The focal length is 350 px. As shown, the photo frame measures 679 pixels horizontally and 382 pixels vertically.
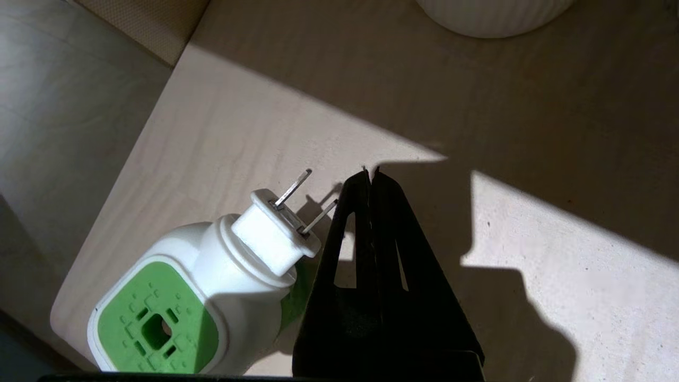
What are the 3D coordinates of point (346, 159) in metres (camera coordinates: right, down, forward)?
(0.003, -0.019, 0.187)

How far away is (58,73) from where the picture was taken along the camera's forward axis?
4.156 feet

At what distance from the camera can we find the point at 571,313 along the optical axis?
6.13 inches

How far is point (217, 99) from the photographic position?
0.686ft

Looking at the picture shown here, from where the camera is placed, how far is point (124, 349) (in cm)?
10.3

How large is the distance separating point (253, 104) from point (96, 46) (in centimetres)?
141.4

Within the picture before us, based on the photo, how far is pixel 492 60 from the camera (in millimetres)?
178

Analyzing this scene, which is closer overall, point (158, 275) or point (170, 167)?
point (158, 275)

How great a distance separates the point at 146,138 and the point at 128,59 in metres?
1.236

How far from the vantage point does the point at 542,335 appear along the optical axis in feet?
0.516

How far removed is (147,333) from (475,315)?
0.138m

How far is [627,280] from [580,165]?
2.16 inches

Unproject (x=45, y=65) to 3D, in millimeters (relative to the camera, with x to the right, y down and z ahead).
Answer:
(-1110, -488, 1286)

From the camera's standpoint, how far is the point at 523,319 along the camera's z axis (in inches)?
6.29

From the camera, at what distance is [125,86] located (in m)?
1.189

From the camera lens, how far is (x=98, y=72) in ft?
4.011

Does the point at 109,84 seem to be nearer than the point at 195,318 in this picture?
No

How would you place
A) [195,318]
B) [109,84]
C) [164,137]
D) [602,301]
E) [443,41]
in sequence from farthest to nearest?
[109,84] → [164,137] → [443,41] → [602,301] → [195,318]

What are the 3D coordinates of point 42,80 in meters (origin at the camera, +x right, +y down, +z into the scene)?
(-1.122, -0.432, 1.284)

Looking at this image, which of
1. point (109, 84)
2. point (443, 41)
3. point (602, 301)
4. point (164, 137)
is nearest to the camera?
point (602, 301)

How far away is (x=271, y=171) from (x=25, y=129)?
1.588 metres

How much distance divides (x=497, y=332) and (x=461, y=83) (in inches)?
4.90

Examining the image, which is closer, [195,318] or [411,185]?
[195,318]
